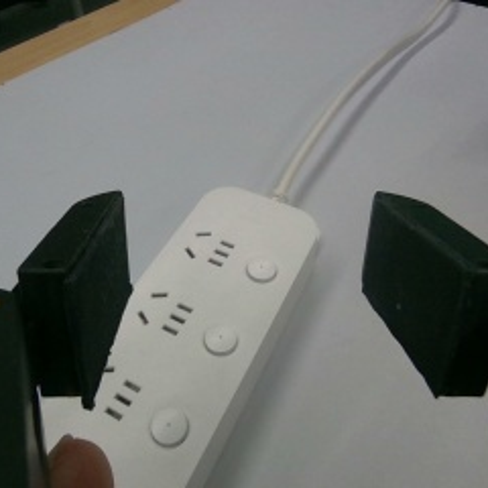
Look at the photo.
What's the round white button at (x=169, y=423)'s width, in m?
0.014 metres.

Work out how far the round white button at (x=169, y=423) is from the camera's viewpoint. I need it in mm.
173 millimetres.

